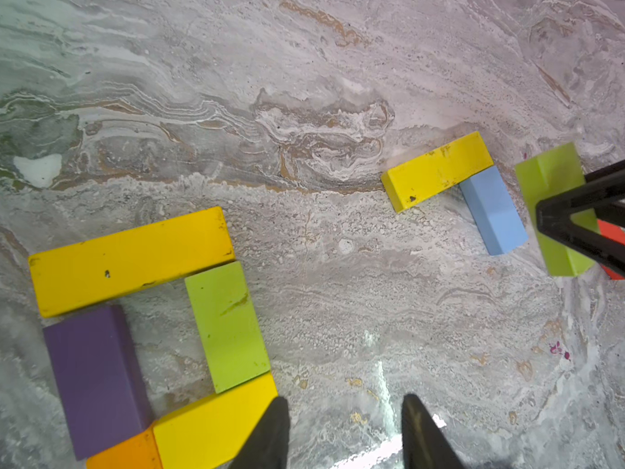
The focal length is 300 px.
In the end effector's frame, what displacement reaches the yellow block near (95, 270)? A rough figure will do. Travel 126 millimetres left, 5 millimetres up and 67 millimetres forward.
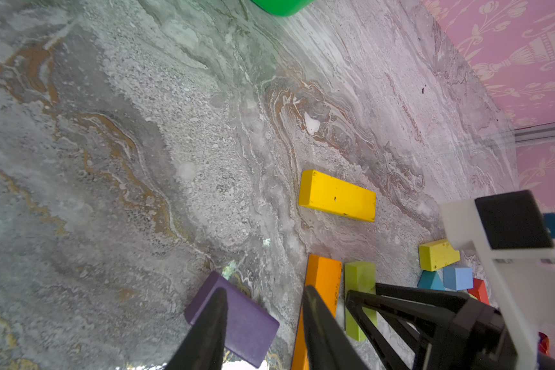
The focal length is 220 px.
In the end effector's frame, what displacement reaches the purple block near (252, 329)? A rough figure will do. Travel 9 millimetres left, 62 millimetres down and 22 millimetres forward.
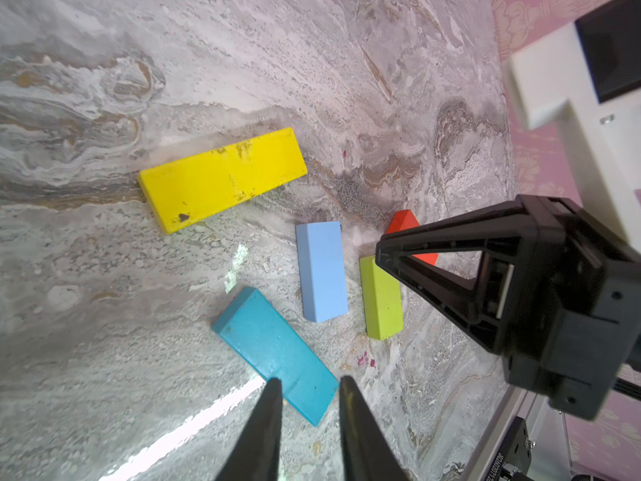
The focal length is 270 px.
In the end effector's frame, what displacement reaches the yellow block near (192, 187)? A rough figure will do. Travel 58 millimetres left, 48 millimetres up and 65 millimetres forward.
